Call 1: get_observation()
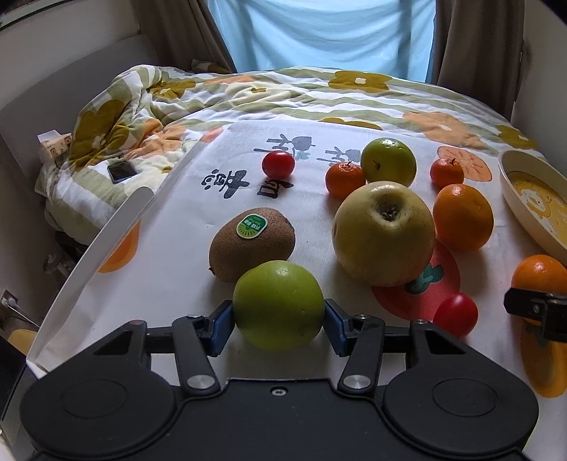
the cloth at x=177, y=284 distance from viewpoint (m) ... 0.195
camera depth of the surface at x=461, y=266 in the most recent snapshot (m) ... 0.180
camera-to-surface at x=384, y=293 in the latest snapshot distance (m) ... 0.176
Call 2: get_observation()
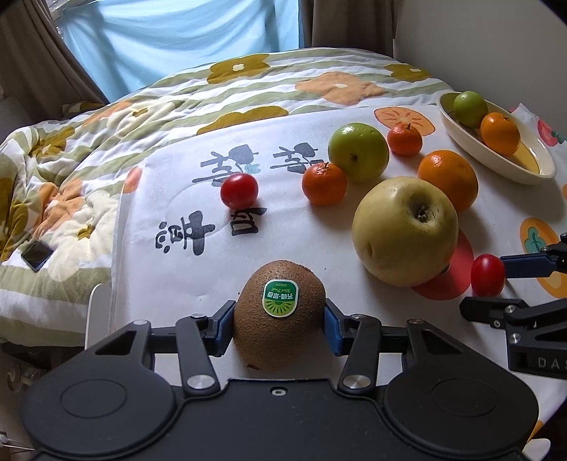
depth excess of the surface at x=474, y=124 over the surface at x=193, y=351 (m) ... 0.176
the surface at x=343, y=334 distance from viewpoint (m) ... 0.103
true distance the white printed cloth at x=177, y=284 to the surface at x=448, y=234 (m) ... 0.187
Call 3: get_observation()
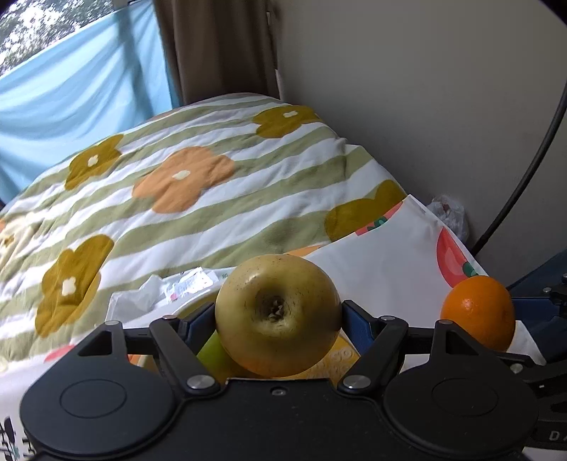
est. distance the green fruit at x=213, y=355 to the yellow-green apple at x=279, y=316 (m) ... 0.061
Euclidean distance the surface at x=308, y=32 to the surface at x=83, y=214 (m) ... 1.017
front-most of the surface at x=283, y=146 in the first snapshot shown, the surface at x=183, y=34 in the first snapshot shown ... surface at x=283, y=146 in the first snapshot shown
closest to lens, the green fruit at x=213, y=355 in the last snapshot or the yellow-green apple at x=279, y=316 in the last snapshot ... yellow-green apple
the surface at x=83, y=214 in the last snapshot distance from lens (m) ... 0.604
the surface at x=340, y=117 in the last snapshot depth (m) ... 0.913
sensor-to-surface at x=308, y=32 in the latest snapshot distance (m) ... 0.774
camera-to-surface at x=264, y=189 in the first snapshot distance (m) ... 0.258
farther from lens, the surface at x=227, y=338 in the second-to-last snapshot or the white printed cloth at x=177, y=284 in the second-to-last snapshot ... white printed cloth at x=177, y=284 in the second-to-last snapshot
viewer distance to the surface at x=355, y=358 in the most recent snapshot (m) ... 0.190
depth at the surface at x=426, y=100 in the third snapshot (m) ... 0.555
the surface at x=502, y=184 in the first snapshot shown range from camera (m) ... 0.214
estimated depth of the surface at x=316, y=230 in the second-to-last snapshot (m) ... 0.203
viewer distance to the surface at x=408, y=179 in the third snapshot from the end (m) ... 0.215
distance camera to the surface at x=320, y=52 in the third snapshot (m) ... 0.799
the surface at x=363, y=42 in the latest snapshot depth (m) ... 0.615
